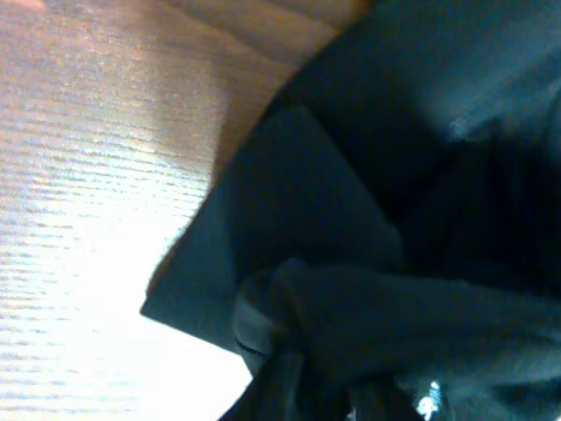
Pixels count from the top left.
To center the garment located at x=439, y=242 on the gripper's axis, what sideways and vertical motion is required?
Right by 6 centimetres and down by 3 centimetres.

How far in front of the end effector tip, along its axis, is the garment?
9 centimetres.

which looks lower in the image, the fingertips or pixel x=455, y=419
Pixel x=455, y=419.

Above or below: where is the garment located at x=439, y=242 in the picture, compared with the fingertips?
Above.

